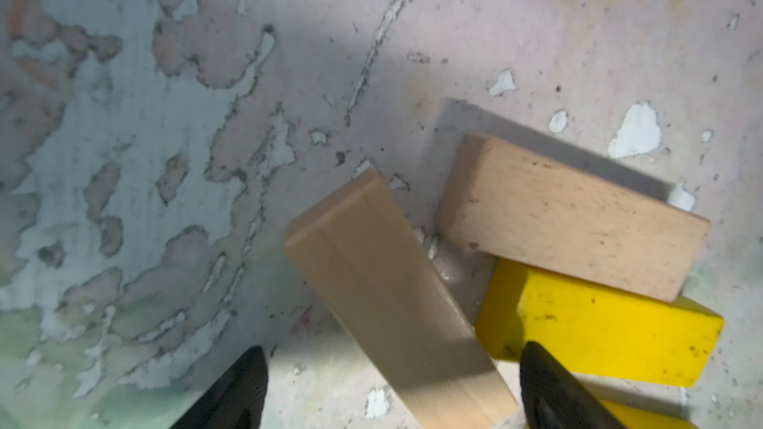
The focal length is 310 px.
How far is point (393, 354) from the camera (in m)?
0.085
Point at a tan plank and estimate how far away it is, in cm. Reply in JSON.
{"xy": [525, 208], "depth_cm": 8.8}
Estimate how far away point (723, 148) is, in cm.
11.4
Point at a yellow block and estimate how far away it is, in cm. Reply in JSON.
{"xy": [614, 333], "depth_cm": 10.4}
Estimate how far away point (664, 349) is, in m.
0.110
